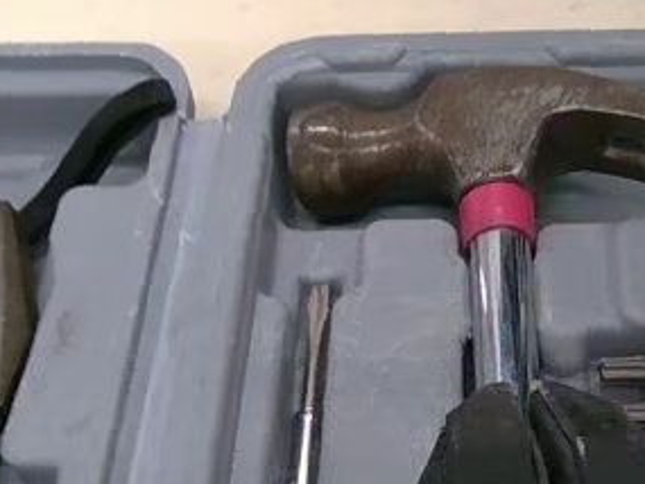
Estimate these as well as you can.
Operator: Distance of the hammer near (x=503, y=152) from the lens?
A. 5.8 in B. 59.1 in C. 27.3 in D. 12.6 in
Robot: A
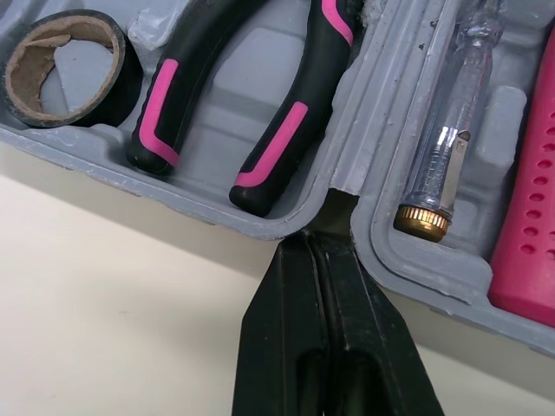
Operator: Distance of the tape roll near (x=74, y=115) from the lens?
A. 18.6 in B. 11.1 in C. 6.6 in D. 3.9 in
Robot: D
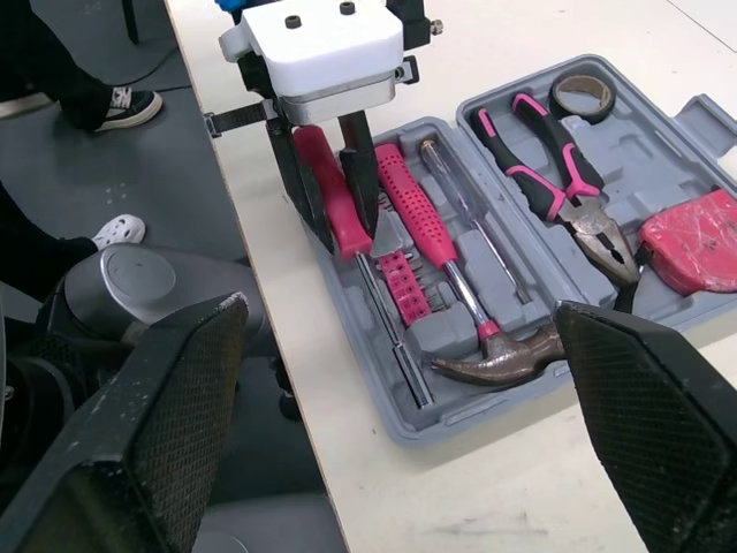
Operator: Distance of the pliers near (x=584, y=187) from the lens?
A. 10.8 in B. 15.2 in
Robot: A
